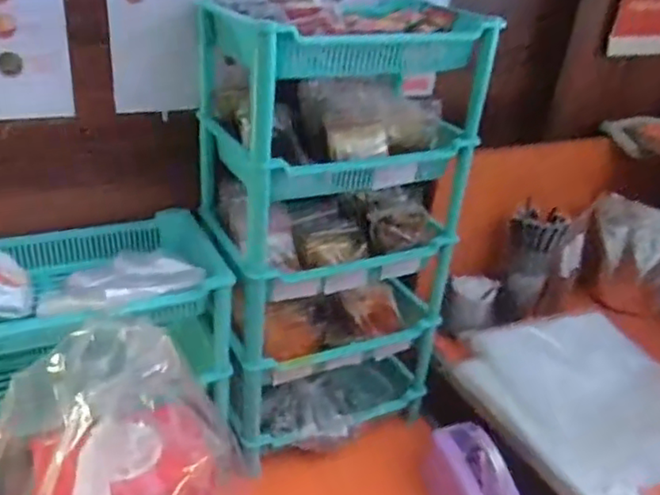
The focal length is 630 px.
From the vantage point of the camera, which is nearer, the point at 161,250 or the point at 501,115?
the point at 161,250

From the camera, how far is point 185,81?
76.3cm

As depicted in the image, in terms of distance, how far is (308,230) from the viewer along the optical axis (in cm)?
80.2

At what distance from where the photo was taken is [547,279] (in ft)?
3.533

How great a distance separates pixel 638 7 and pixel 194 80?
80.5 cm

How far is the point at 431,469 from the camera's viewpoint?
0.884 m

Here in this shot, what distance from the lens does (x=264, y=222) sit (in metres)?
0.692

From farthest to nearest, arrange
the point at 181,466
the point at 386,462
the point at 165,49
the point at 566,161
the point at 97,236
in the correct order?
the point at 566,161 → the point at 386,462 → the point at 97,236 → the point at 165,49 → the point at 181,466

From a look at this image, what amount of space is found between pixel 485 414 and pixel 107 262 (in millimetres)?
556

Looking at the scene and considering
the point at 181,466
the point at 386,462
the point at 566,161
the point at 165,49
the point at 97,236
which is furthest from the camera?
the point at 566,161

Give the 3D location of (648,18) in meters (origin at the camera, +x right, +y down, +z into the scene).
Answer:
(0.560, -0.403, 1.146)

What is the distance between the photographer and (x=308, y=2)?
2.528 feet

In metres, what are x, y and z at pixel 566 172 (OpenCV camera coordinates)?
(0.409, -0.130, 1.114)

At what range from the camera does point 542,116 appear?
3.668 ft

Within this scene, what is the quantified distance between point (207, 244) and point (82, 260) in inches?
6.20

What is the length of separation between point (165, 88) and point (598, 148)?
71.2cm

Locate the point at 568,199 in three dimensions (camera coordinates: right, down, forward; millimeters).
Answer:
(418, -84, 1128)

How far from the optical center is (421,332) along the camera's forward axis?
897 mm

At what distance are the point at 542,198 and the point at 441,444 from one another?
0.525 metres

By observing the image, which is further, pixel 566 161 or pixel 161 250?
pixel 566 161

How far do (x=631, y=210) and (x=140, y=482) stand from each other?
0.870m

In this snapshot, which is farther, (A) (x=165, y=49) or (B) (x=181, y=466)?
(A) (x=165, y=49)

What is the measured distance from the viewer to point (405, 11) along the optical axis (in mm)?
802
